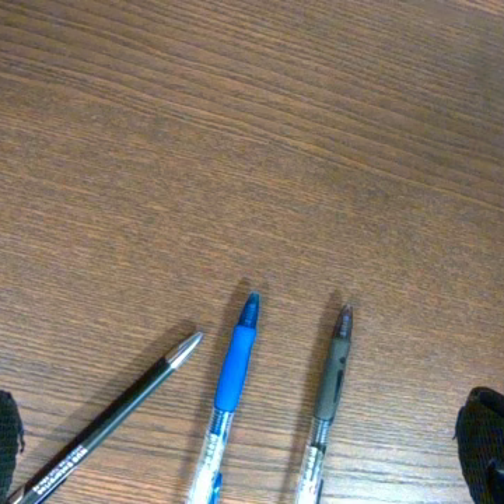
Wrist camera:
Which way is the black pen at (53, 480), left or right of the gripper jaws?
Easy: left.
What two moves in the plane normal to the approach direction would put the TCP in line with the blue pen at (209, 478) in cm?
I'd say 1.7 centimeters to the left and 12.0 centimeters down.
Should the arm shift up or down, in the image from its camera, to be aimed at the black pen at (53, 480)?
Down, toward the black pen at (53, 480).
